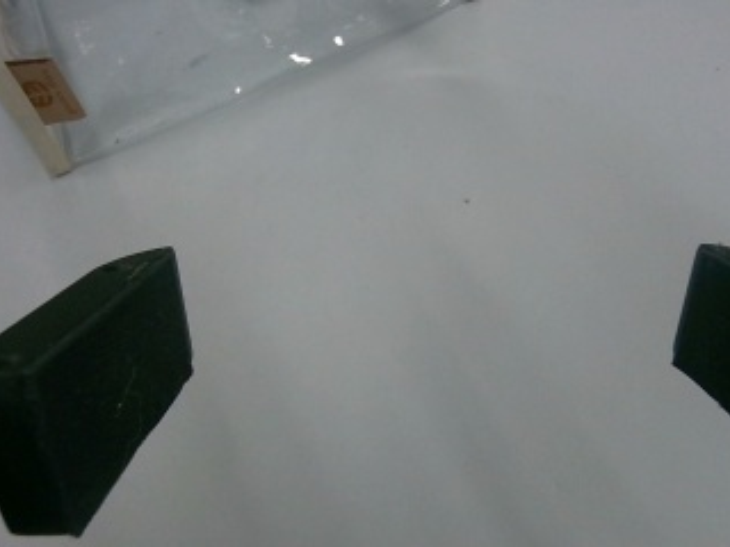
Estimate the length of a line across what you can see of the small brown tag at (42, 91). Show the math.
Physical size ≈ 1.6 cm
Opposite edges: (31, 99), (62, 79)
Size in pixels = √((62 - 31)² + (99 - 79)²) = 37 px
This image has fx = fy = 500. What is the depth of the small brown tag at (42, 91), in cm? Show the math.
Depth = focal length · physical size / size in pixels = 500 · 1.6 / 37 = 21.6 cm
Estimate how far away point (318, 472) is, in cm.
18.3
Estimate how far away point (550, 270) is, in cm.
21.2
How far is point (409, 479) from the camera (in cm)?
18.1
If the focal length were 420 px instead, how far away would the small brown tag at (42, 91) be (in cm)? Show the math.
Depth = focal length · physical size / size in pixels = 420 · 1.6 / 37 = 18.2 cm
